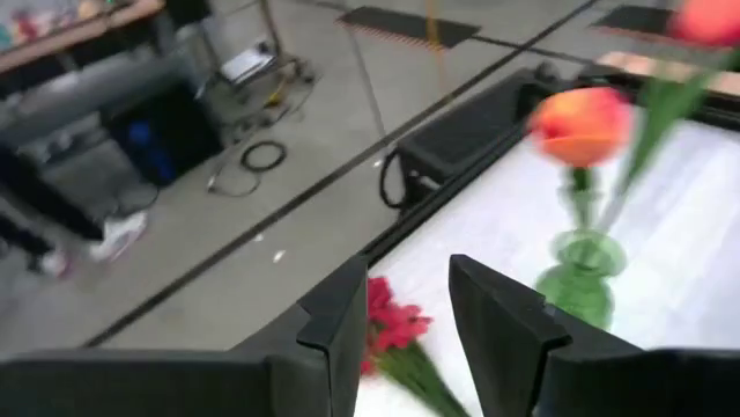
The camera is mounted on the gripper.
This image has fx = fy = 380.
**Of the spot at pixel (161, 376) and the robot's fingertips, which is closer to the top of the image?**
The robot's fingertips are closer to the top edge than the spot at pixel (161, 376).

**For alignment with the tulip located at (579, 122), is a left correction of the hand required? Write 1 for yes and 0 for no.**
0

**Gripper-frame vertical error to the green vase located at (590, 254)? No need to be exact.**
Shift 8 centimeters down.

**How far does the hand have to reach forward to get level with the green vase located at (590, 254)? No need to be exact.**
About 18 centimeters along the axis.

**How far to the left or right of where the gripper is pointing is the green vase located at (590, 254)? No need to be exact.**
Maybe 17 centimeters right.

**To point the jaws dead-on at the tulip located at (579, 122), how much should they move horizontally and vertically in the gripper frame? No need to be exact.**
Shift 8 centimeters right and 4 centimeters up.

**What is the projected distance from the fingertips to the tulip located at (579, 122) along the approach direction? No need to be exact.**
About 7 centimeters along the axis.

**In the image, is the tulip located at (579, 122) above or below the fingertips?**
The tulip located at (579, 122) appears above the fingertips in the image.

